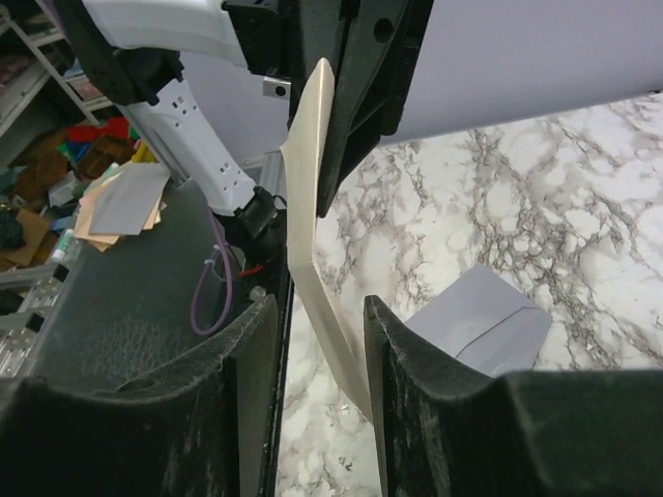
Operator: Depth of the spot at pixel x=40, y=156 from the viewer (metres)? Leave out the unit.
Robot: 2.275
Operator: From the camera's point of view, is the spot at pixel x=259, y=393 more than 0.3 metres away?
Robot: No
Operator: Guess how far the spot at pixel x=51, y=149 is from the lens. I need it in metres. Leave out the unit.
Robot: 2.370
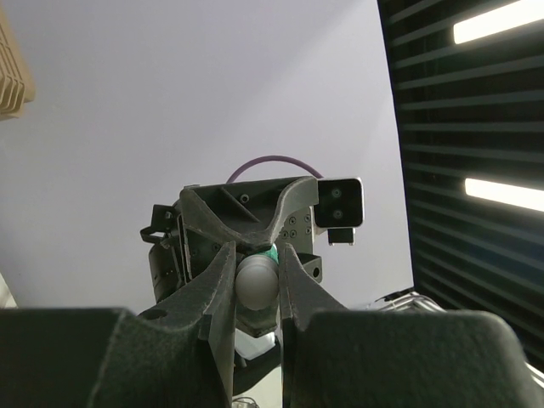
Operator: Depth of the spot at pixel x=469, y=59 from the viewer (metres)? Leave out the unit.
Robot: 1.940
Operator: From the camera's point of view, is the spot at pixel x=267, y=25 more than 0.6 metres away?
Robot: Yes
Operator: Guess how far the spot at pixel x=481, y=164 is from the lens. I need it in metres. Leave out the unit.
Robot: 2.083
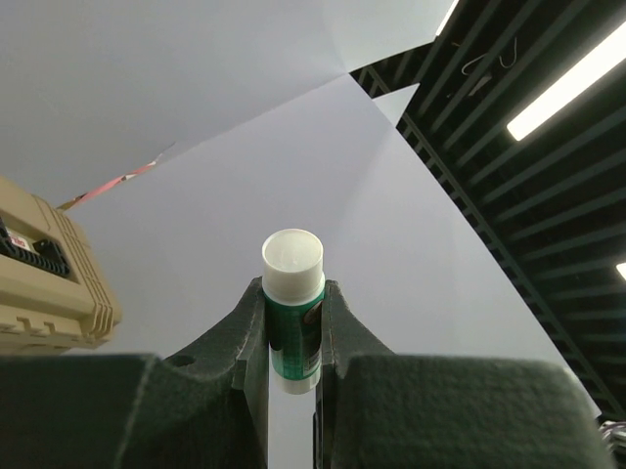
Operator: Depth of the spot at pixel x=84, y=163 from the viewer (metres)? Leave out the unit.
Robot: 0.784
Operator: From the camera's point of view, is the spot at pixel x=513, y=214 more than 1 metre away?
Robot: Yes
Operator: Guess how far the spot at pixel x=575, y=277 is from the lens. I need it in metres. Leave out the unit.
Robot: 2.347
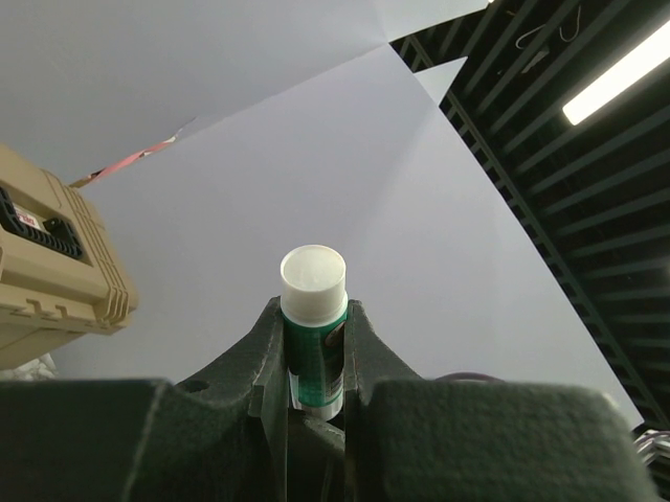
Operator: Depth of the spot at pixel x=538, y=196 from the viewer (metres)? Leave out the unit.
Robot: 2.585
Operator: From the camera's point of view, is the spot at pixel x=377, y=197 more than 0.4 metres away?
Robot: Yes
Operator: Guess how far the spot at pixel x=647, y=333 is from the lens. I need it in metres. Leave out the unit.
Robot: 2.371
